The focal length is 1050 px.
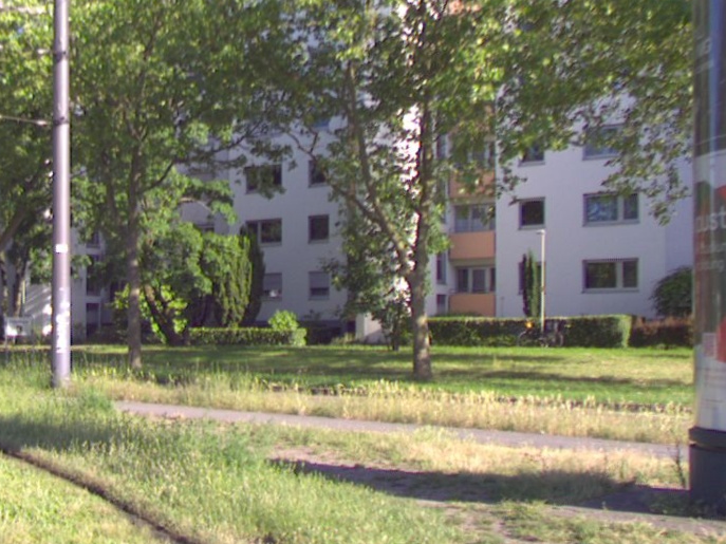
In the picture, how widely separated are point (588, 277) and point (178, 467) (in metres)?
41.1

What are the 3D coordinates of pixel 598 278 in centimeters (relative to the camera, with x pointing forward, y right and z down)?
(5265, 1042, 33)

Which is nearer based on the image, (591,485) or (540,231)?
(591,485)

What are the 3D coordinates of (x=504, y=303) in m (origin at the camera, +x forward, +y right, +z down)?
(49.64, 5.98, 1.41)

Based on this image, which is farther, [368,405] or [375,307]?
[375,307]

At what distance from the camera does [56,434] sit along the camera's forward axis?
36.3 ft

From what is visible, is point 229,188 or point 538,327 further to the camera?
point 229,188

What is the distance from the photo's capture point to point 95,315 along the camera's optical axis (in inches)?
2352

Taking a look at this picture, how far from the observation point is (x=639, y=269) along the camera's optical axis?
5197 centimetres

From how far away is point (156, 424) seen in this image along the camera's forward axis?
11.6 metres

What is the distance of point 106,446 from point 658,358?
25.0 meters

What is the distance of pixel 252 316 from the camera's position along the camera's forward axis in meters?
51.7

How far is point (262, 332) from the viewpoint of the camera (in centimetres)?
4911

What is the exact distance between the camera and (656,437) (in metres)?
10.7

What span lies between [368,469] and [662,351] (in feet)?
87.2

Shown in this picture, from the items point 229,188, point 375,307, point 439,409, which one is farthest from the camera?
point 229,188

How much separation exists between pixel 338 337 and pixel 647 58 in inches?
807

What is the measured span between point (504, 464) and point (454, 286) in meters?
41.0

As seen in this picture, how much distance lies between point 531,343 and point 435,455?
27.8m

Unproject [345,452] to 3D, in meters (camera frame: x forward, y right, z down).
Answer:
(10.88, -0.19, 1.77)

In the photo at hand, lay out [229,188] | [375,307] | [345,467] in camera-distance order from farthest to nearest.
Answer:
[229,188] > [375,307] > [345,467]

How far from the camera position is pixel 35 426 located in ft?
39.5

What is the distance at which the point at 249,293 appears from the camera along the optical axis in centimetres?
5132
